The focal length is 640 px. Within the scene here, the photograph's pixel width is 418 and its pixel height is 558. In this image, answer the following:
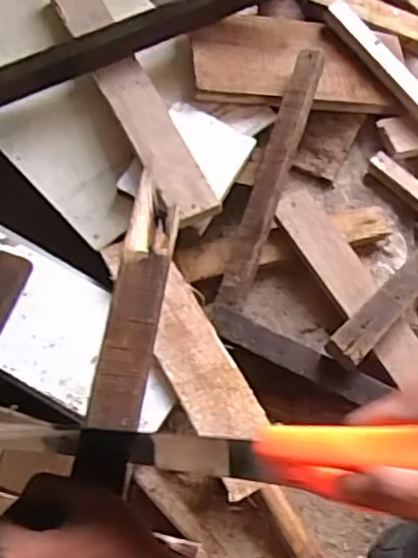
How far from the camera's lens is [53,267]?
26.85 inches

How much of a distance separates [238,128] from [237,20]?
13.5 centimetres

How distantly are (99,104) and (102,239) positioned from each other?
0.152 metres

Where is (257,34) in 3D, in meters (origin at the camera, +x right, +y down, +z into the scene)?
(0.063, -0.296, 0.807)

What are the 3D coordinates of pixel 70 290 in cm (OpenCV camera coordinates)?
(-13.7, 1.4, 67.2)

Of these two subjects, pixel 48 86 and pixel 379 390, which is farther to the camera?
pixel 48 86

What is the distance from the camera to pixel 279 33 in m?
0.816

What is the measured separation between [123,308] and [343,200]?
419mm

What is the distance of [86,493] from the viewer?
0.361 m

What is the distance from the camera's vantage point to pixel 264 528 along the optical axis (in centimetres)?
59.1

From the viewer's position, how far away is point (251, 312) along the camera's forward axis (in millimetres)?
709

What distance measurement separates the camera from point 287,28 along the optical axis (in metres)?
0.815

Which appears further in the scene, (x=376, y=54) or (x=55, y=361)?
(x=376, y=54)

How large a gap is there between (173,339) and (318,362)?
0.146 metres

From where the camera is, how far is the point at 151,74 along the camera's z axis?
76.3 cm

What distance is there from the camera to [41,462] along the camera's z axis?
1.998 feet

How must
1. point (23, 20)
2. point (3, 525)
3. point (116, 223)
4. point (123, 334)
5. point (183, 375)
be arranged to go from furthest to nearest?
point (23, 20) → point (116, 223) → point (183, 375) → point (123, 334) → point (3, 525)

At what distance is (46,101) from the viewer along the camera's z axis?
734 millimetres

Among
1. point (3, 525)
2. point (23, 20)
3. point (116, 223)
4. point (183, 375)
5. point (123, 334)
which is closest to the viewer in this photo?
point (3, 525)

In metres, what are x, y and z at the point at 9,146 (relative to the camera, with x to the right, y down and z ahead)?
(-0.209, -0.139, 0.732)

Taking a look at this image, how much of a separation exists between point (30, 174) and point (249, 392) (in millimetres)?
332

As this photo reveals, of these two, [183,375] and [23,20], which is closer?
[183,375]

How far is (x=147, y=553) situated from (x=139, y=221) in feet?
0.797
